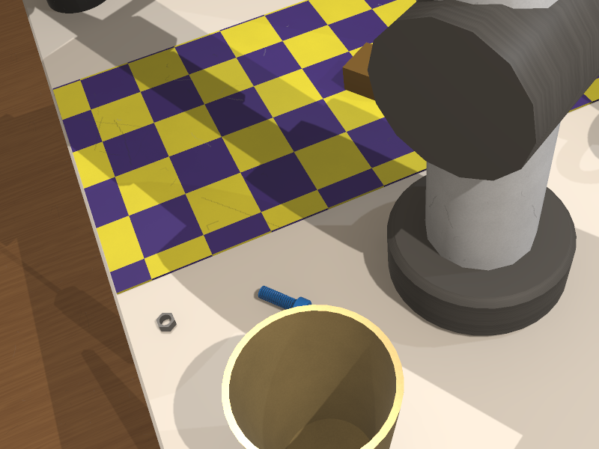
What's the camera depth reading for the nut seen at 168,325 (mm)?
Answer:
416
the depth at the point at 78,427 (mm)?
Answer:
1374
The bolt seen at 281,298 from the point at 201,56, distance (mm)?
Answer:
248
